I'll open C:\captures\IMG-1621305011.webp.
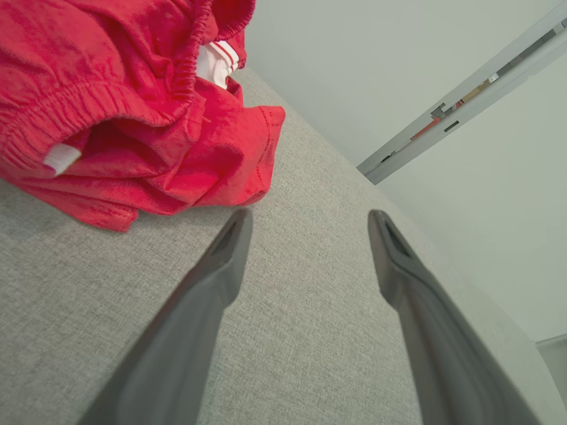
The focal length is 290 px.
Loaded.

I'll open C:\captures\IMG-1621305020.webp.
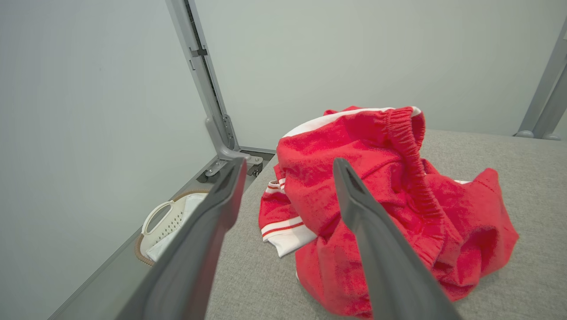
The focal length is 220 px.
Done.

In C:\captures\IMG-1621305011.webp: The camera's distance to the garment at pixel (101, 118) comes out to 0.110 m.
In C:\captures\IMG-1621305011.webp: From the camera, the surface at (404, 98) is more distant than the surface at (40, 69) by 0.514 m.
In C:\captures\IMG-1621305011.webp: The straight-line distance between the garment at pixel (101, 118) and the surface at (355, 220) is 0.273 m.
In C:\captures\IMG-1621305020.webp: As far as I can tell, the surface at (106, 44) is 0.491 m from the camera.
